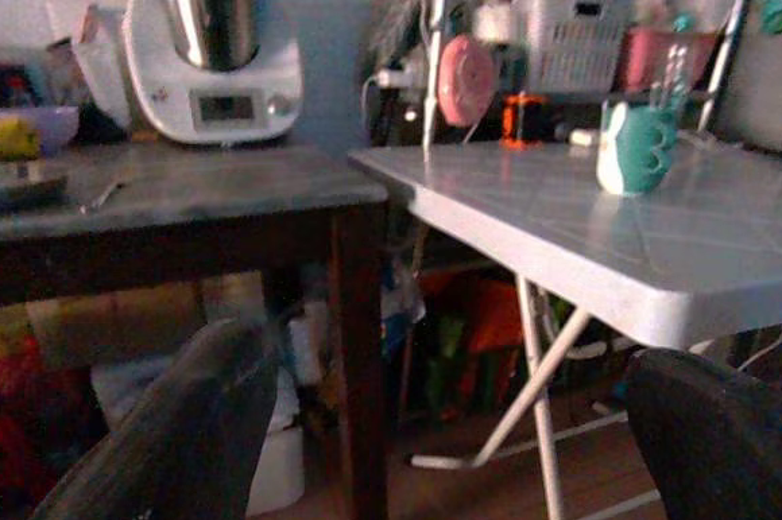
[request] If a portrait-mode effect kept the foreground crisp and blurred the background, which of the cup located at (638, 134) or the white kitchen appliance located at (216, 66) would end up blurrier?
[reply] the white kitchen appliance
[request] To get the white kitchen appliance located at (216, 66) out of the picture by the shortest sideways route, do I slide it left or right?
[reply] left
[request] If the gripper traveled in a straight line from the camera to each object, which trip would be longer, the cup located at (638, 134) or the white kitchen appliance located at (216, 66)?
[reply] the white kitchen appliance
